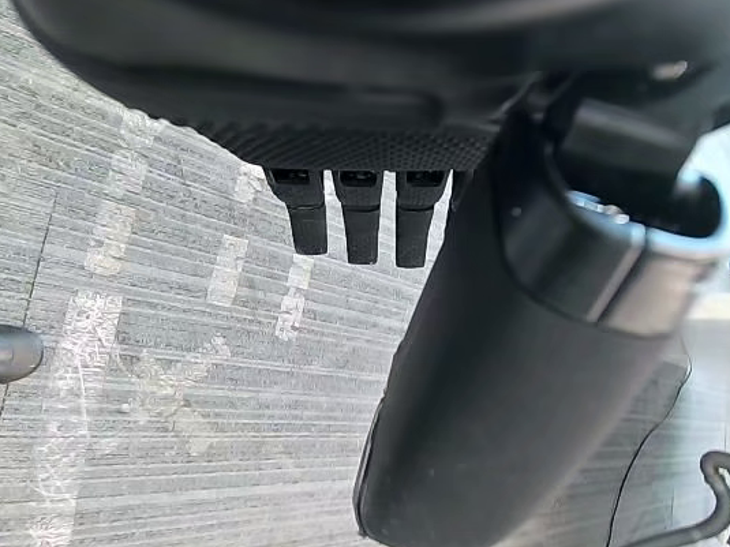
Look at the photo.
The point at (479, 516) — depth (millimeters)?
~72 millimeters
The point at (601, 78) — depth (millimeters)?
~46 millimeters
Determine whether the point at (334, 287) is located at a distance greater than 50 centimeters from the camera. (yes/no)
yes
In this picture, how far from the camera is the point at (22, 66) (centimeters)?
~50.6 centimeters
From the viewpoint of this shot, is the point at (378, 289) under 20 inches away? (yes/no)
no
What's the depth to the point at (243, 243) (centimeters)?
~66.2 centimeters
